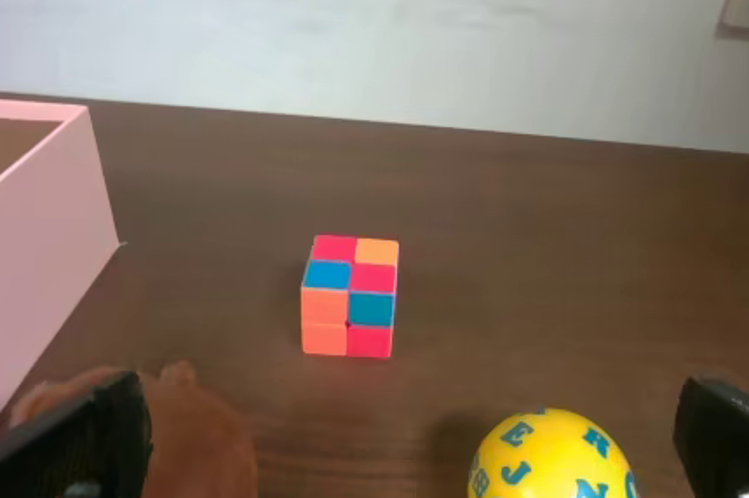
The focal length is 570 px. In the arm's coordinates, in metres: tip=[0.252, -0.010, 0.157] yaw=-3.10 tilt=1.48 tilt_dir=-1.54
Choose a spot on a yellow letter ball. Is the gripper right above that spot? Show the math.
Yellow letter ball: pixel (551, 465)
Where the gripper would land: below the image
Offset right in the image ≈ 0.058 m
Offset up in the image ≈ 0.066 m
Image right, in the arm's axes = (cos(yaw), sin(yaw)) = (cos(-3.10), sin(-3.10)) = (-0.999, -0.042)
Image up, in the arm's axes = (-sin(yaw), cos(yaw)) = (0.042, -0.999)
Move = offset right × image right + offset up × image up = 0.058 × (-0.999, -0.042) + 0.066 × (0.042, -0.999) = (-0.055, -0.068) m
Goal = tip + move = (0.252, -0.010) + (-0.055, -0.068) = (0.197, -0.078) m
Length of the move = √((-0.055)² + (-0.068)²) = 0.087 m
Lined up (within 0.02 m)? 0.087 ≥ 0.02, so no
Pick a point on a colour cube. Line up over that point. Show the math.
Colour cube: pixel (349, 286)
Where the gripper would land: below the image
Offset right in the image ≈ -0.029 m
Offset up in the image ≈ 0.176 m
Image right, in the arm's axes = (cos(yaw), sin(yaw)) = (cos(-3.10), sin(-3.10)) = (-0.999, -0.042)
Image up, in the arm's axes = (-sin(yaw), cos(yaw)) = (0.042, -0.999)
Move = offset right × image right + offset up × image up = -0.029 × (-0.999, -0.042) + 0.176 × (0.042, -0.999) = (0.036, -0.175) m
Goal = tip + move = (0.252, -0.010) + (0.036, -0.175) = (0.288, -0.185) m
Length of the move = √(0.036² + (-0.175)²) = 0.179 m
Lined up to begin with (within 0.02 m)? 0.179 ≥ 0.02, so no
